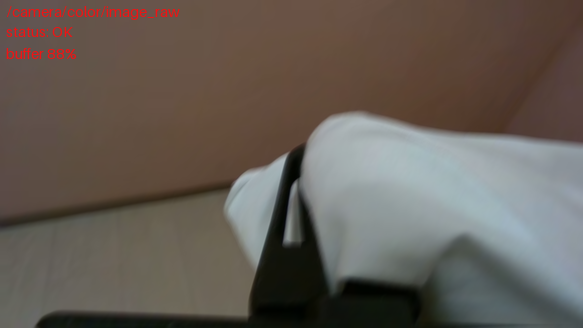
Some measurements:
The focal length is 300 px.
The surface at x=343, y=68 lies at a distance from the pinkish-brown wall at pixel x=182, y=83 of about 60.2 centimetres.
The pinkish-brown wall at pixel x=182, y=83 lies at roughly 93.7 centimetres from the camera.
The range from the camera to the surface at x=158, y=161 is 107.2 centimetres.
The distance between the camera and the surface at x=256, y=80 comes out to 104.1 centimetres.
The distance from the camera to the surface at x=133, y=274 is 97.9 centimetres.
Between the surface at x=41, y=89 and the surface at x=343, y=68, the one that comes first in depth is the surface at x=41, y=89.
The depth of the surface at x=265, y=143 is 122.9 centimetres.
